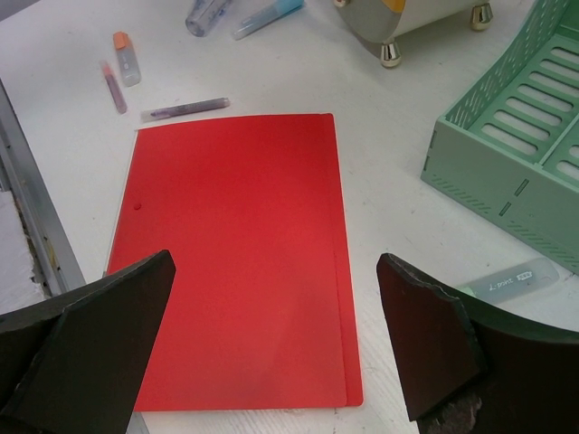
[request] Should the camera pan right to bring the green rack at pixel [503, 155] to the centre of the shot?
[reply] yes
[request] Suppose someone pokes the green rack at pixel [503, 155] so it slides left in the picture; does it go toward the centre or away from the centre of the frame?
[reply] toward the centre
